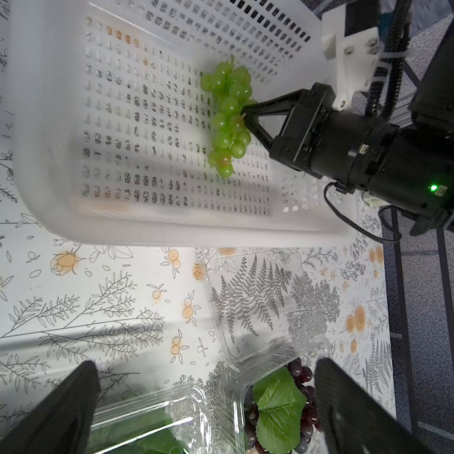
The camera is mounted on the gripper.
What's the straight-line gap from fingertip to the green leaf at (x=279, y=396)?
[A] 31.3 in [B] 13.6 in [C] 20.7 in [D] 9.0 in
D
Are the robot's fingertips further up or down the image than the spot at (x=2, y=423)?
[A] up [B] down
A
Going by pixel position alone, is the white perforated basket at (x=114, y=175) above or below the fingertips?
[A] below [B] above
B
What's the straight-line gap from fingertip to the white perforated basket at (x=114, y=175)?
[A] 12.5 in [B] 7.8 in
B
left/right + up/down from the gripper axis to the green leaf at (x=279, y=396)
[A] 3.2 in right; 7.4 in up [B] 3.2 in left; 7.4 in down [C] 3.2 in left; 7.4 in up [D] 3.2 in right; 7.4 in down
D
